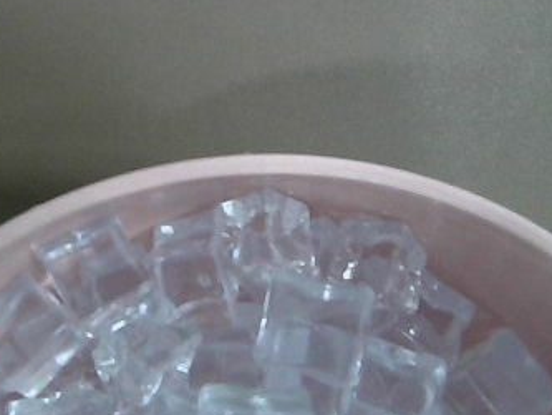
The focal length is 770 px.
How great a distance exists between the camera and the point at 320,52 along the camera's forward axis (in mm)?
242

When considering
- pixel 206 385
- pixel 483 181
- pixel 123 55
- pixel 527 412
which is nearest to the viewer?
pixel 206 385

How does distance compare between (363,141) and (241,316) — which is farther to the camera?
(363,141)

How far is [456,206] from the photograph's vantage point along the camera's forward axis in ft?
0.50

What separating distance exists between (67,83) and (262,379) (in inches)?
4.30

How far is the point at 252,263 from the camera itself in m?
0.19

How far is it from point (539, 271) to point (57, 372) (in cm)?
11.8

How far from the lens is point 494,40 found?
0.816 feet

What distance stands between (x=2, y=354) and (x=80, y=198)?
7.2cm

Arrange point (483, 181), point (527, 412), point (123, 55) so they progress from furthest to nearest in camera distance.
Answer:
1. point (483, 181)
2. point (123, 55)
3. point (527, 412)

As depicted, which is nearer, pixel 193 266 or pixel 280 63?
pixel 193 266

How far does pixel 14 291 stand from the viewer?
0.19m

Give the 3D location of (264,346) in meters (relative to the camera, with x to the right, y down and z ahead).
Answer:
(-0.003, 0.034, 0.193)

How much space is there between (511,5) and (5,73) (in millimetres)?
161

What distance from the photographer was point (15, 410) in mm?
198

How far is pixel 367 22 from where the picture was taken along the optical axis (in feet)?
0.80

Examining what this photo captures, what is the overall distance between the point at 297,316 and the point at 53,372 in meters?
0.07

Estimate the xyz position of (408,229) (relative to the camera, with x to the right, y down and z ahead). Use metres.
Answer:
(0.033, 0.005, 0.197)

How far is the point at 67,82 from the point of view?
0.23 meters

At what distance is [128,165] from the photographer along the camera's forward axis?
24.0 cm

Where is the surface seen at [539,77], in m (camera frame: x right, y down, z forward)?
(0.083, -0.042, 0.252)

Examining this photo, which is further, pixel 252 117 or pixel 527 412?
pixel 252 117

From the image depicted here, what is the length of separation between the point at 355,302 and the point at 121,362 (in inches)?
2.34
